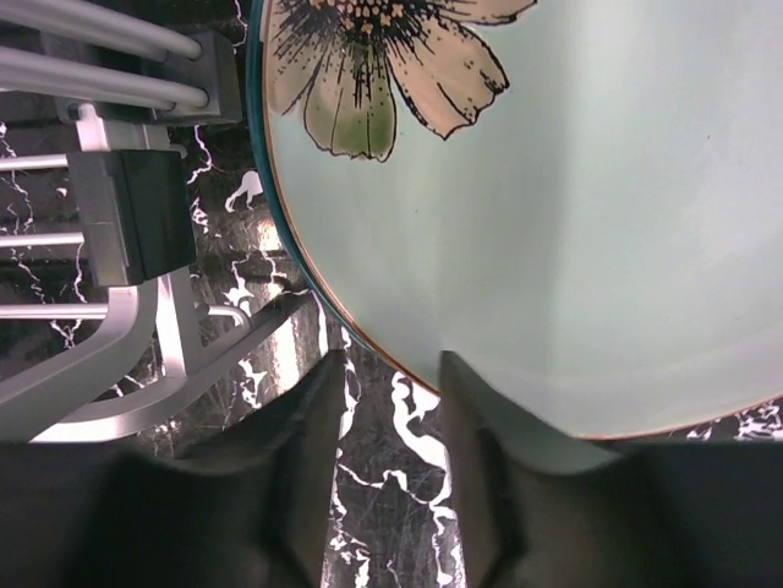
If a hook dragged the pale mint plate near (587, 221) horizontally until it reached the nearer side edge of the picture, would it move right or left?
Right.

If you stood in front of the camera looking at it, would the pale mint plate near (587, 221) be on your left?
Yes.

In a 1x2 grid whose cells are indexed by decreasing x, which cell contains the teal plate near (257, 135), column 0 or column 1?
Column 1.

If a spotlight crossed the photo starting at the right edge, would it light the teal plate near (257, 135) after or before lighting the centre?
After.

